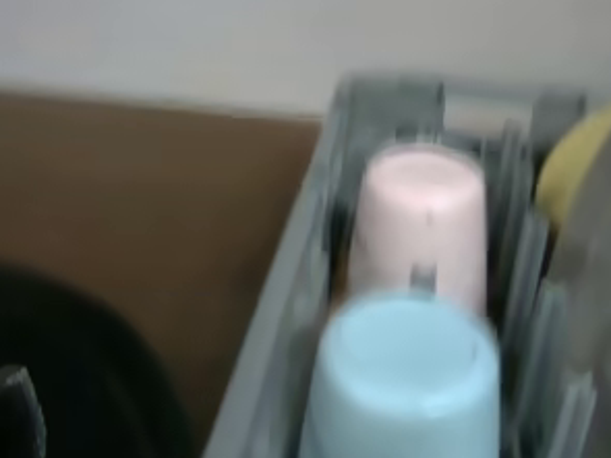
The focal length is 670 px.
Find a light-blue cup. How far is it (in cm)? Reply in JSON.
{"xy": [398, 436], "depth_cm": 20.0}
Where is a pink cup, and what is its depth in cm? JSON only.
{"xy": [417, 243], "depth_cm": 30.0}
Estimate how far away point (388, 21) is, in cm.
59.6
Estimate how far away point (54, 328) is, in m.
0.35
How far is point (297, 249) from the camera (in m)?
0.27
